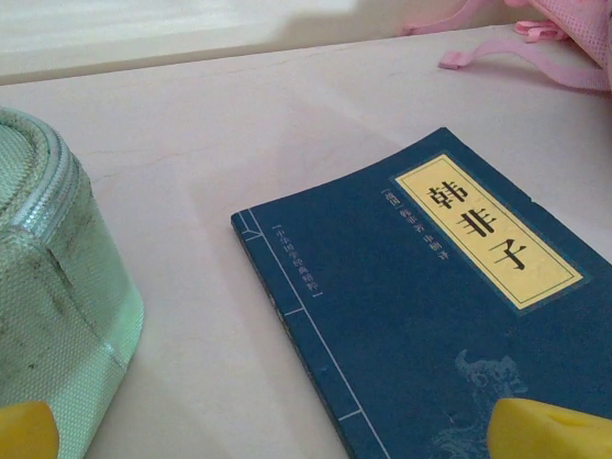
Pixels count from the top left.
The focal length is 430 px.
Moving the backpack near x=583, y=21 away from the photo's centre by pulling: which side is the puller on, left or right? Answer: right
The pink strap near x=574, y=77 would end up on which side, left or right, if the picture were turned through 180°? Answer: left
